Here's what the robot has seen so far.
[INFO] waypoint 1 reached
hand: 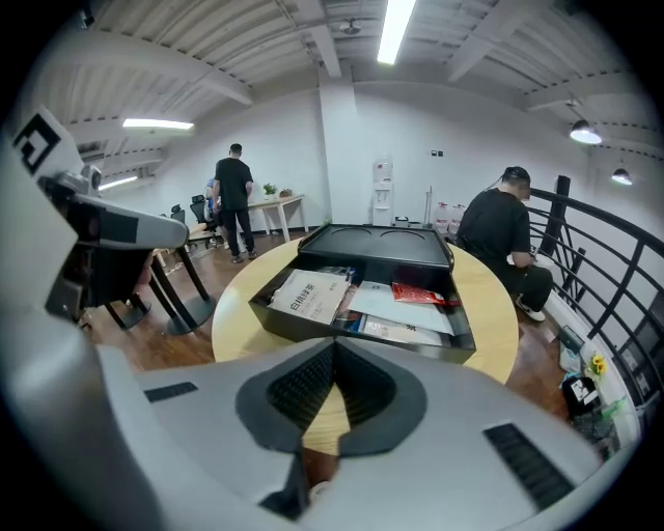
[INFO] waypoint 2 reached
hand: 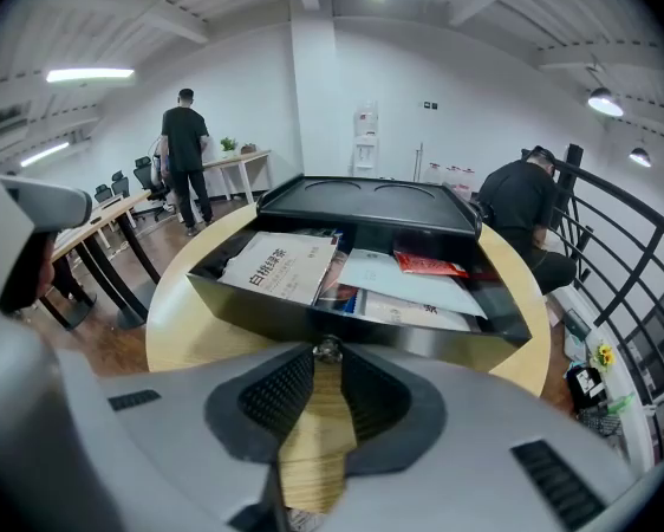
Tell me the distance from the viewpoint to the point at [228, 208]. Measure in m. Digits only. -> 2.47
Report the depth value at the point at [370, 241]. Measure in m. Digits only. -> 0.18
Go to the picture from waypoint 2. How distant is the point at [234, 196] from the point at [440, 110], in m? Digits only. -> 3.60
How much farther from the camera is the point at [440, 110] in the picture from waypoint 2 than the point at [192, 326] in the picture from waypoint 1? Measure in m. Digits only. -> 0.78
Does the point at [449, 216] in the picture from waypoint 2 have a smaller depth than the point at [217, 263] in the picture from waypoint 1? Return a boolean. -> True
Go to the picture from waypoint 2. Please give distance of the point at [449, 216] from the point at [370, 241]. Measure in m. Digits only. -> 0.09
